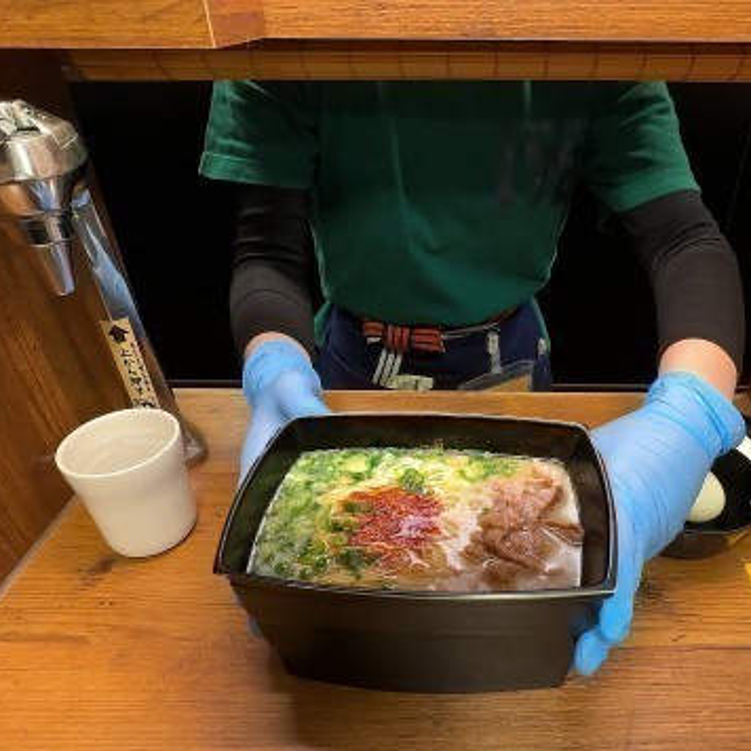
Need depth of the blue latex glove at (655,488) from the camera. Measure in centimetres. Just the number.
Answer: 40.3
